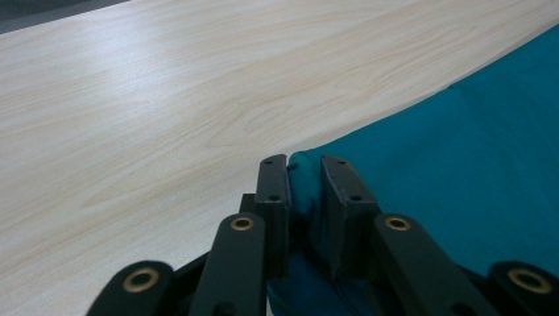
**Please report the distance between the lens and the surface at <417, 62>.
a: 15.8 cm
b: 7.7 cm
c: 11.0 cm
d: 22.7 cm**
d

**I need the depth offset of the surface at <484, 233> relative to the surface at <148, 262>, please.
a: 5.6 cm
b: 2.2 cm
c: 3.5 cm
d: 9.1 cm**
d

**What's the distance from my viewpoint to the surface at <115, 169>?
a: 34.9 cm
b: 7.8 cm
c: 16.5 cm**
c

**Check whether the distance from the camera to the surface at <371, 219> exceeds 20 cm.
a: No
b: Yes**
a

**I want to know how far the surface at <526, 121> is from the camera.
a: 36.7 cm
b: 10.5 cm
c: 19.6 cm
d: 5.6 cm**
c

